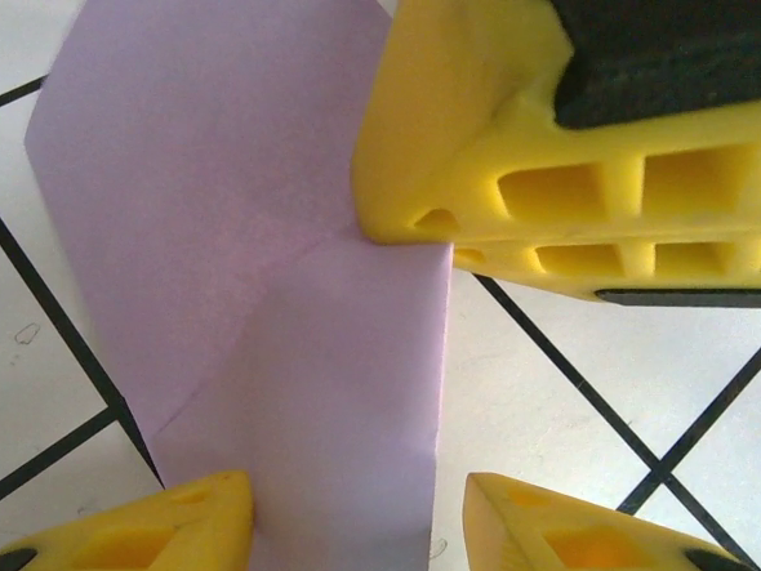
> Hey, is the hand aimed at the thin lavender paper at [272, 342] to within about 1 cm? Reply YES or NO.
NO
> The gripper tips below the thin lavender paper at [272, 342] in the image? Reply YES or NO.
YES
